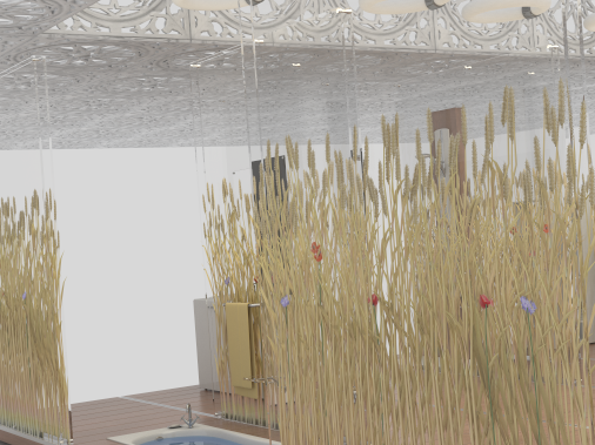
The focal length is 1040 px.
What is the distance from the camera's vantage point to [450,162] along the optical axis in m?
3.73

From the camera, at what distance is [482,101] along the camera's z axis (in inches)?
141

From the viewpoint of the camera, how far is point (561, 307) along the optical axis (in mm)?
3363

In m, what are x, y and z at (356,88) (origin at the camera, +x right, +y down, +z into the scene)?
(0.23, -0.52, 4.12)

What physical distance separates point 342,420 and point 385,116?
1261 mm

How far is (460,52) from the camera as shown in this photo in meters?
3.66

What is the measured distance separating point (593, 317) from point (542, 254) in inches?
9.9

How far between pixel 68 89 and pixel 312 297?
576 centimetres

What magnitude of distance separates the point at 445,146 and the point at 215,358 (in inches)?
163

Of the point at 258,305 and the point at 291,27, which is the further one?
the point at 258,305

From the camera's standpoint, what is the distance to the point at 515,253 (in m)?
3.50

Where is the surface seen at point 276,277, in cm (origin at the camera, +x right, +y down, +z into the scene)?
(-9, 25, 463)

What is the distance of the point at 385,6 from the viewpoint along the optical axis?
3.96 m

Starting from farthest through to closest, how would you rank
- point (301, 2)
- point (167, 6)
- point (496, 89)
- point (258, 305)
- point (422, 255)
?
point (167, 6), point (258, 305), point (301, 2), point (422, 255), point (496, 89)

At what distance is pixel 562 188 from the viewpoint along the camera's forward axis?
3.34 metres

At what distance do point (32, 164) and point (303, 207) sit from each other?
3087 millimetres

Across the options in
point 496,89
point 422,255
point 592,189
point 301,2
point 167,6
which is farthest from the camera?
point 167,6

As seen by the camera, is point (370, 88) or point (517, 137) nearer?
point (517, 137)

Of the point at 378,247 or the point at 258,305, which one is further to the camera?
the point at 258,305

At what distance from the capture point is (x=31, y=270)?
23.1 ft

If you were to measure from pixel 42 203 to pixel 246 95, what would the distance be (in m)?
2.55

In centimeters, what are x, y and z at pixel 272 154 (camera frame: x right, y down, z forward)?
(-11, -30, 461)

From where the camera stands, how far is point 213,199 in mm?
7435
